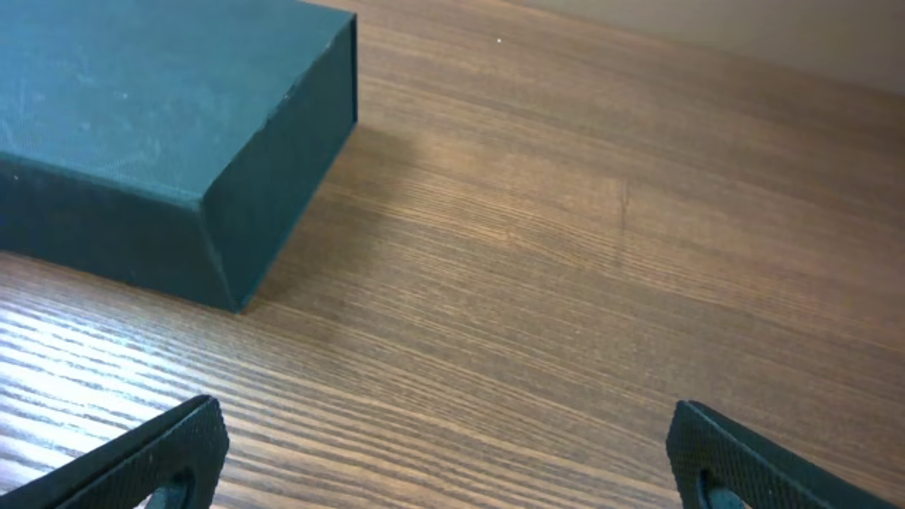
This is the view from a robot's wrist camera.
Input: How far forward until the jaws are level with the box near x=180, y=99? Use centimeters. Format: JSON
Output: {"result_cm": 15.0}
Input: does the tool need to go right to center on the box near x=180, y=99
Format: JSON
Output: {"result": false}
